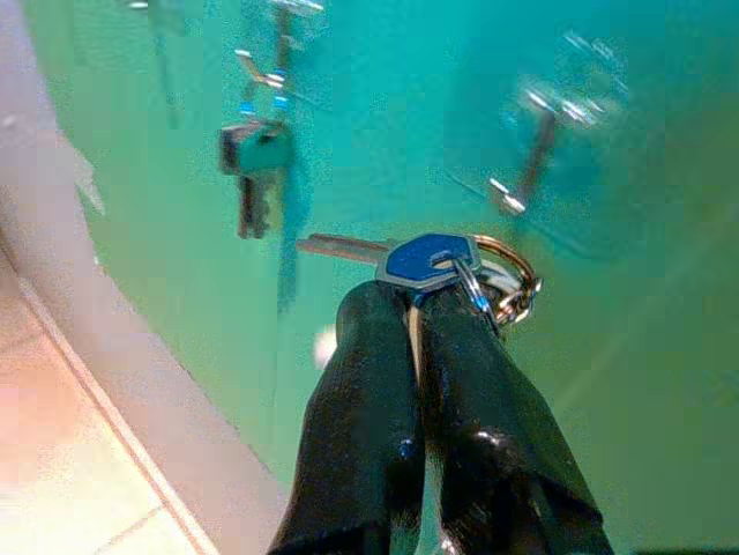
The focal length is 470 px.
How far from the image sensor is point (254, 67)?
0.14 m

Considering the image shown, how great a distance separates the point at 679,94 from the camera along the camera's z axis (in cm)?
7.5

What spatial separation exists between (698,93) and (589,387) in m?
0.06

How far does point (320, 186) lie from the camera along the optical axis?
147 mm

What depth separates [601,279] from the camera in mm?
93

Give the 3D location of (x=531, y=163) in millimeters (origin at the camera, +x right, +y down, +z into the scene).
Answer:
(33, -22, 94)

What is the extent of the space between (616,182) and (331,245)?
6.3cm

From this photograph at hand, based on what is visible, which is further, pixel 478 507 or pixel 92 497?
pixel 92 497

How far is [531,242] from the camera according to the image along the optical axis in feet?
0.33

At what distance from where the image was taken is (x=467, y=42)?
9.4 centimetres

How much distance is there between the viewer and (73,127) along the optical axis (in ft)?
1.00

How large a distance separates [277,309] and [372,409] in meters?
0.14

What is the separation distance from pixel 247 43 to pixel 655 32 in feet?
0.36

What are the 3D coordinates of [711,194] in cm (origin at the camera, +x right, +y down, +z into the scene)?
(5.7, -1.3, 7.7)

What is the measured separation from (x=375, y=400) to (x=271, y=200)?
0.12 m

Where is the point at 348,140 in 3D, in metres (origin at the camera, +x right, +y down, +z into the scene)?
(-0.006, -0.037, 0.129)

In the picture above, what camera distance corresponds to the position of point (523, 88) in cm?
9.0

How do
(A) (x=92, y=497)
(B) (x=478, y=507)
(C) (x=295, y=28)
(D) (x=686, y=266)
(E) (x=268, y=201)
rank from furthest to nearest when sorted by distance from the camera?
1. (A) (x=92, y=497)
2. (E) (x=268, y=201)
3. (C) (x=295, y=28)
4. (D) (x=686, y=266)
5. (B) (x=478, y=507)

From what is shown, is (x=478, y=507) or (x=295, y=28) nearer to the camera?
(x=478, y=507)

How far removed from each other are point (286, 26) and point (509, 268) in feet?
0.29

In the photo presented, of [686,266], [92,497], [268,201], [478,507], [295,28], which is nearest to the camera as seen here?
[478,507]

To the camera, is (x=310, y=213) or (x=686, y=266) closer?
(x=686, y=266)

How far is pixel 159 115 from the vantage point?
0.20 m
